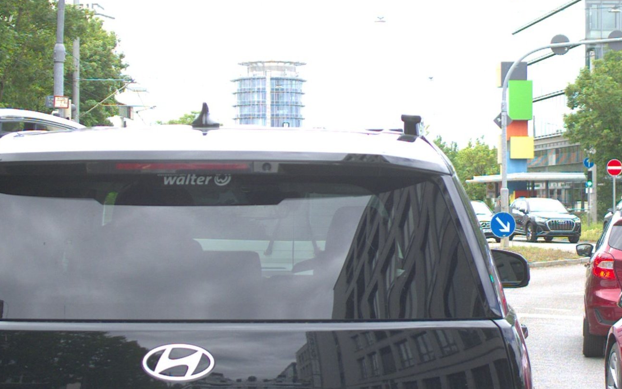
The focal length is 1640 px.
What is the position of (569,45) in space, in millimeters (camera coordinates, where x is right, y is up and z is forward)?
(7326, 4184, 46512)

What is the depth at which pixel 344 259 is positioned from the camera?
388 cm

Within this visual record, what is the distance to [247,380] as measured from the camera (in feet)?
12.1

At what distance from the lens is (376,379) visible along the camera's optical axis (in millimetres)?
3712

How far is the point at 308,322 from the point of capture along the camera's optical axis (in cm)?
387

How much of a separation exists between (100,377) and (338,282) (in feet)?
2.72

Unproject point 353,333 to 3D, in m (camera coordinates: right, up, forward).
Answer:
(0.10, -0.32, 3.79)

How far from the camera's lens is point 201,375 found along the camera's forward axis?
367cm

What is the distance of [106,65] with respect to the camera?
248 ft

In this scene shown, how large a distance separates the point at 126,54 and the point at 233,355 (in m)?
76.1

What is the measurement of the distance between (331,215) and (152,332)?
0.52 meters

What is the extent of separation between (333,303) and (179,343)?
383 mm

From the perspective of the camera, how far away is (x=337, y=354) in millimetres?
3741

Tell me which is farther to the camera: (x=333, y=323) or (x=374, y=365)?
(x=333, y=323)

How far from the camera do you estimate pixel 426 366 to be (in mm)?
3756

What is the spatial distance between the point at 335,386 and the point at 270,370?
151mm

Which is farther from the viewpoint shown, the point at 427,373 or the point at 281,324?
the point at 281,324

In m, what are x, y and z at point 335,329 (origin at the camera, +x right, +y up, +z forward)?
(0.06, -0.31, 3.80)

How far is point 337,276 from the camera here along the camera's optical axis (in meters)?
3.74

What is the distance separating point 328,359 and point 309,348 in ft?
0.21
